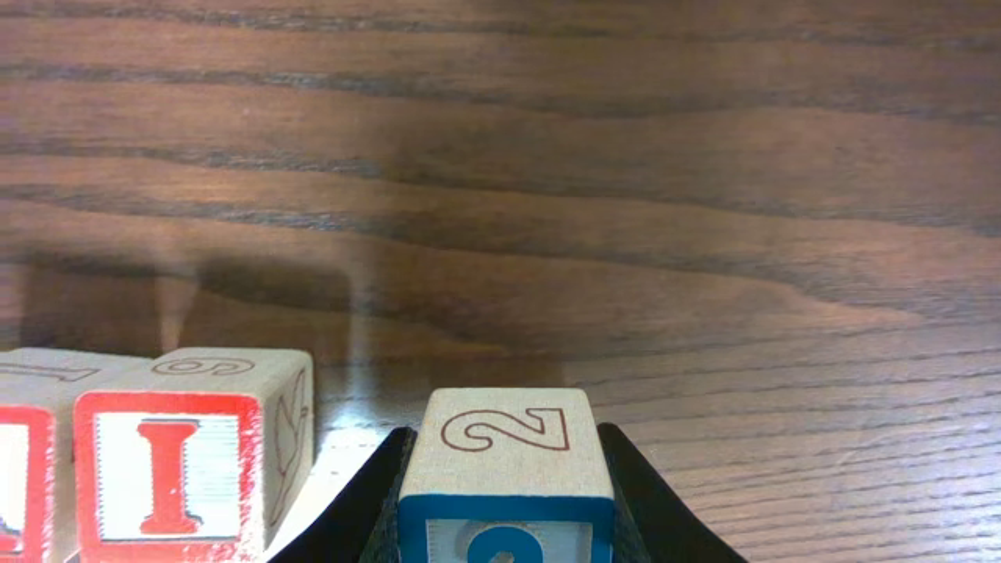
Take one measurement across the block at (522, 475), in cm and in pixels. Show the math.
True size: about 3.0 cm
Edge pixels: (405, 475), (609, 475)
Apparent size = 609 - 405 = 204 px
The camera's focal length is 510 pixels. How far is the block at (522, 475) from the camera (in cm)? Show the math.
Depth = focal length * true size / apparent size = 510 * 3.0 / 204 = 7.5 cm
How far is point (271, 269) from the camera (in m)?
0.110
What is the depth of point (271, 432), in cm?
8.6
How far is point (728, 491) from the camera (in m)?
0.124
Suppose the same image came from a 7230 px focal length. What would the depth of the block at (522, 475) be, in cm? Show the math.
Depth = focal length * true size / apparent size = 7230 * 3.0 / 204 = 106.3 cm
